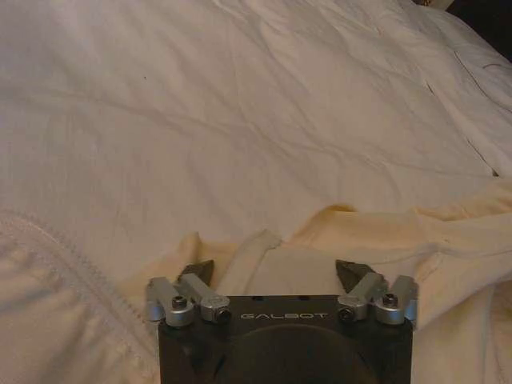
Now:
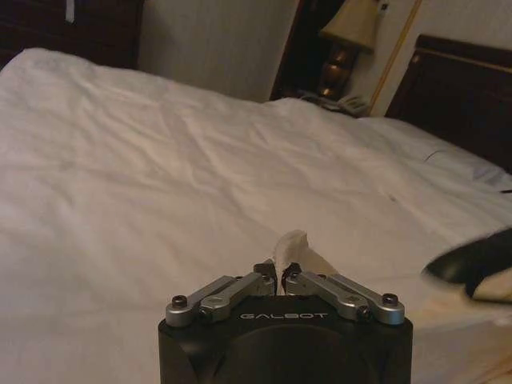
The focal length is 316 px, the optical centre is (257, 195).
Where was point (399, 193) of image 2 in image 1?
[445, 90]
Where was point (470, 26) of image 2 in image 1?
out of view
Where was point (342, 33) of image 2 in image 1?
out of view
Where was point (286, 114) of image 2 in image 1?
out of view
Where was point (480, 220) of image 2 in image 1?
out of view
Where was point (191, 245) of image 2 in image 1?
[202, 63]
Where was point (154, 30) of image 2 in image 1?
out of view
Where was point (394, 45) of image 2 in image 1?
out of view
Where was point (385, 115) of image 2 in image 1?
[446, 10]
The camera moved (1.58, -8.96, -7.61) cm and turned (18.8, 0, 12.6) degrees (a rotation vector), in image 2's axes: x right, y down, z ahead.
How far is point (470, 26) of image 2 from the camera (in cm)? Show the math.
Same point in image 1: out of view, so can't triangulate
Depth by eye ≈ 182.4 cm
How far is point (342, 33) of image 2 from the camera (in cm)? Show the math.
Same point in image 1: out of view, so can't triangulate
Depth by eye ≈ 223.1 cm
